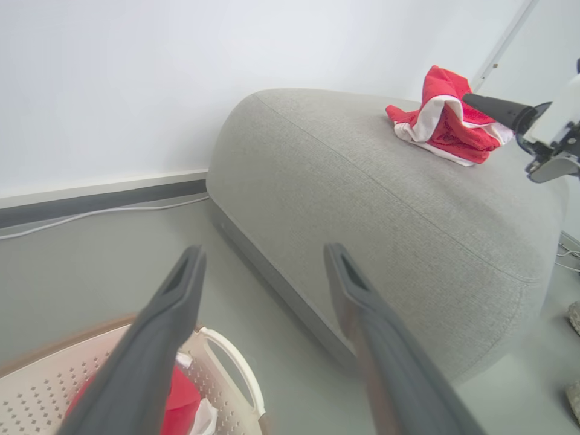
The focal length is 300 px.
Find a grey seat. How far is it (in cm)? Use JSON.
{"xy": [367, 194], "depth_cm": 39.0}
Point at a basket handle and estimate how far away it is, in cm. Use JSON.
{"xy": [239, 374], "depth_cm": 31.4}
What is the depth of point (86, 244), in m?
0.565
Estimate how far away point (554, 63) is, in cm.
113.1
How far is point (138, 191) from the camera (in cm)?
69.7
